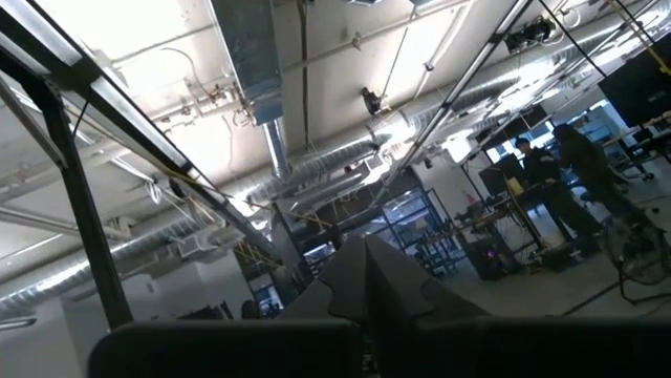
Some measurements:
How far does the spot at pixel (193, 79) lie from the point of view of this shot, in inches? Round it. 106
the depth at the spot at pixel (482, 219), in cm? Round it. 463
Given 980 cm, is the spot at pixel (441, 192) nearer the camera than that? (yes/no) Yes.
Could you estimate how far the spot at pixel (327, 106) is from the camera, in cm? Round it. 379
